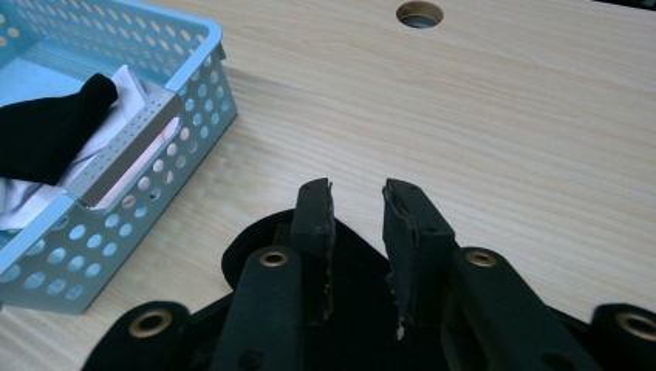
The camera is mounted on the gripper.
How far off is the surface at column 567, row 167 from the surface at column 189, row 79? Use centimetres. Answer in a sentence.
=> That's roughly 27.6cm.
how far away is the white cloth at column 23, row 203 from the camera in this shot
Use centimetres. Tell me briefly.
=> 24.5cm.
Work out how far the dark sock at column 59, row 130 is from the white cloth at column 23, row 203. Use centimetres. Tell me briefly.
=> Best guess: 5.9cm.
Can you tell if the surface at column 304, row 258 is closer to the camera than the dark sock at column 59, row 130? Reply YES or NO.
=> YES
